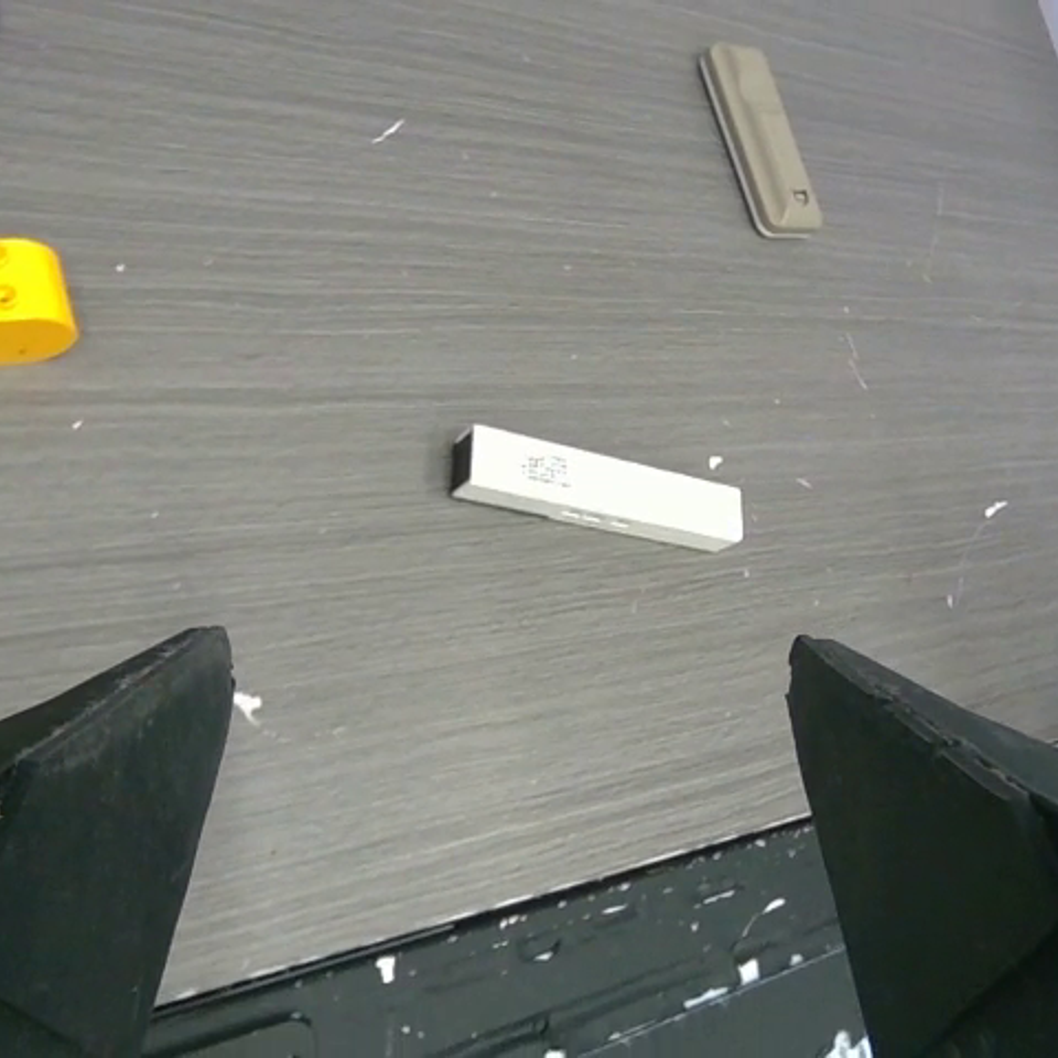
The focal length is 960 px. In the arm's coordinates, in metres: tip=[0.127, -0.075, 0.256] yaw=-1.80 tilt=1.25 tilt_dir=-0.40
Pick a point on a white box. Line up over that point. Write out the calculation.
White box: at (527, 474)
Spot straight below the gripper: (213, 772)
Offset right in the image ≈ 0.121 m
Offset up in the image ≈ 0.135 m
Image right, in the arm's axes = (cos(yaw), sin(yaw)) = (cos(-1.80), sin(-1.80)) = (-0.227, -0.974)
Image up, in the arm's axes = (-sin(yaw), cos(yaw)) = (0.974, -0.227)
Move = offset right × image right + offset up × image up = 0.121 × (-0.227, -0.974) + 0.135 × (0.974, -0.227) = (0.104, -0.148) m
Target = tip + move = (0.127, -0.075) + (0.104, -0.148) = (0.231, -0.223) m
Distance to move = √(0.104² + (-0.148)²) = 0.181 m
Lined up to begin with (within 0.02 m)? 0.181 ≥ 0.02, so no
